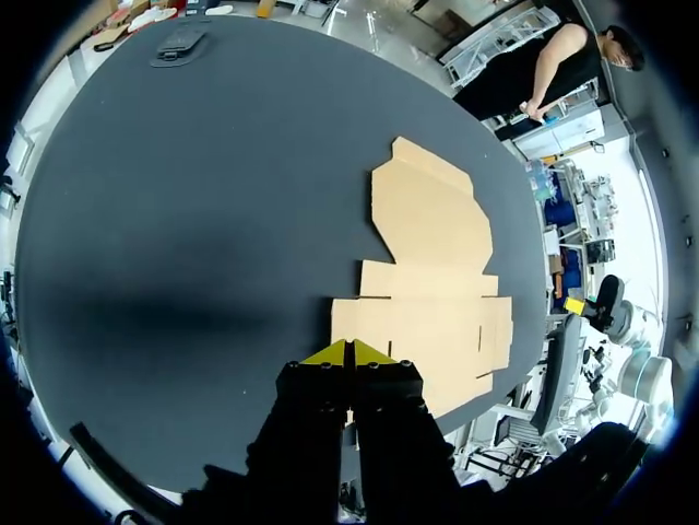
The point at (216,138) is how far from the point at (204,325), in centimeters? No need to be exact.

I get 18 centimeters.

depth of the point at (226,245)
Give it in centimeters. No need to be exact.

The point at (226,245) sits about 18 centimeters away.

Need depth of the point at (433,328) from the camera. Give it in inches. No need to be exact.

Its depth is about 11 inches.

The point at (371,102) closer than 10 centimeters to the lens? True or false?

False

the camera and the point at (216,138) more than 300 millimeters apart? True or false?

False

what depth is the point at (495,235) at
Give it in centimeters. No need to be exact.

About 39 centimeters.

